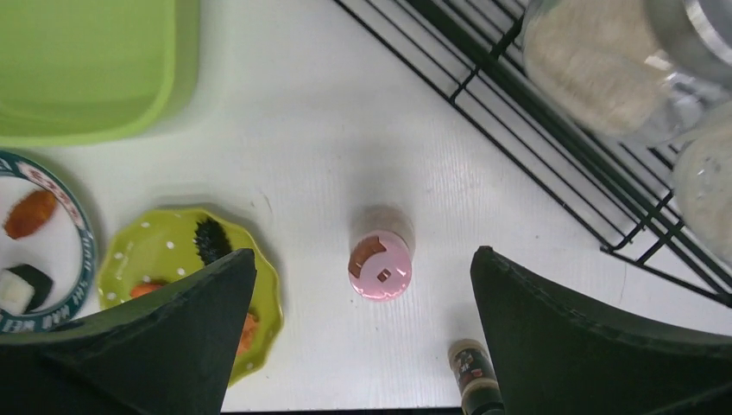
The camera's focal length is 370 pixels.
Input: If the robot pushed the pink-capped jar sideways toward the sushi roll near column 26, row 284, would it push to the left or right, as seen by the camera?
Output: left
Input: Reading the photo as a north-up map, which of the small spice bottle near column 471, row 367 or the sushi roll would you reach first when walking in from its northern edge?
Output: the sushi roll
Input: For someone facing the camera, would it be right to tell them the small spice bottle near column 471, row 367 is on their right compared to the sushi roll?
Output: no
